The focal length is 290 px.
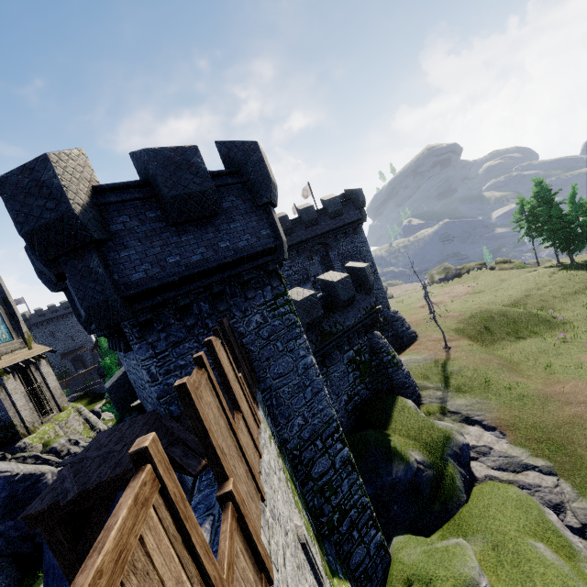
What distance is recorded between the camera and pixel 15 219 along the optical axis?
19.7 ft

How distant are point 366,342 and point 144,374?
15.1 m

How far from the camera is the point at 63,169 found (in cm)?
602

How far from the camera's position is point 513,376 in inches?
755

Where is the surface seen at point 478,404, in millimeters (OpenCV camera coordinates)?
(11118, 6649, 17656)

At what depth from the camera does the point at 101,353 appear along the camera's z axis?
2352 inches

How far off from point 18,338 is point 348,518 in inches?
1190

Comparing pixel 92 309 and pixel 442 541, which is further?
pixel 442 541

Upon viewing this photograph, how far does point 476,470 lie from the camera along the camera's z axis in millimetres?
14312

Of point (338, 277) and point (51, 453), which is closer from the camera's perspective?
point (338, 277)

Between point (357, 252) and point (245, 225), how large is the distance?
2148cm

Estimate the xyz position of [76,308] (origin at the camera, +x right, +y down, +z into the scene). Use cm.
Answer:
(-775, 54, 1049)

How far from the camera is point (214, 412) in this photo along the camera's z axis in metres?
3.46

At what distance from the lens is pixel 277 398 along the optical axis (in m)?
9.26

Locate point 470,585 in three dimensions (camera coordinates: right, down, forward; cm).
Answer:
(520, 856, 860)

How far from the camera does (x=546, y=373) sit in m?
19.2

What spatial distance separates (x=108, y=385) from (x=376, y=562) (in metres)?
12.4

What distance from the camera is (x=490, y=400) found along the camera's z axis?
57.7 feet

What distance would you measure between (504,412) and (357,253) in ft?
56.5

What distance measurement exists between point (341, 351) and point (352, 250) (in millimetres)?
13480

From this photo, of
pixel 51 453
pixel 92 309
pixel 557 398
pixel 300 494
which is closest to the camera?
pixel 92 309

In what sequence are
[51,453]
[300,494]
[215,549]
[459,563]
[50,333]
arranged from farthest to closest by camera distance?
[50,333]
[51,453]
[459,563]
[300,494]
[215,549]
